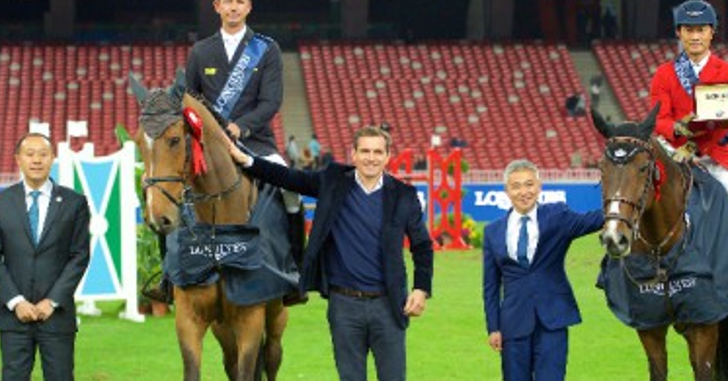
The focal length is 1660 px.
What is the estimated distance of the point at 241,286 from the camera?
32.4 ft

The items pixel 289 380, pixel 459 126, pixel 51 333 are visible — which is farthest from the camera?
pixel 459 126

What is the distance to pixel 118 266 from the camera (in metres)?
19.4

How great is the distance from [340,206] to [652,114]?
75.8 inches

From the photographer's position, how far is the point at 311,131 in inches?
1747

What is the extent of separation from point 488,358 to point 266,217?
6655 mm

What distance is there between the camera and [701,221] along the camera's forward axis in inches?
394

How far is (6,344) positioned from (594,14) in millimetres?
42592

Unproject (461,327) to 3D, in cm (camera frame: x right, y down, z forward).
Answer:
(111, 155, 1881)

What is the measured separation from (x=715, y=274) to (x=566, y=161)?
32.9m

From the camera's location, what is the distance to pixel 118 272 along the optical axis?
1950 centimetres

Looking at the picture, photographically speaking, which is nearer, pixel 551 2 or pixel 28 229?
pixel 28 229

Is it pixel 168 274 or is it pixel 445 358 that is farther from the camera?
pixel 445 358

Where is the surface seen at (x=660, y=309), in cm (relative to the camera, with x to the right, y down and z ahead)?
(176, 71, 987)

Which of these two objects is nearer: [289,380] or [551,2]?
[289,380]

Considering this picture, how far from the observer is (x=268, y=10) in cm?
4864

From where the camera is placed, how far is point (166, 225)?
356 inches

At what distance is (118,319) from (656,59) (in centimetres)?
3180

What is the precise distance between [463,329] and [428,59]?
3013 centimetres

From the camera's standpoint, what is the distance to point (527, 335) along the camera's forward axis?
9924 mm

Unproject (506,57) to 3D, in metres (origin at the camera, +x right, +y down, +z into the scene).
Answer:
(4.18, -3.90, 48.89)

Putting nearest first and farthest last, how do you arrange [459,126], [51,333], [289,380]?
[51,333] < [289,380] < [459,126]

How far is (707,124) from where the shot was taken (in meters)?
10.4
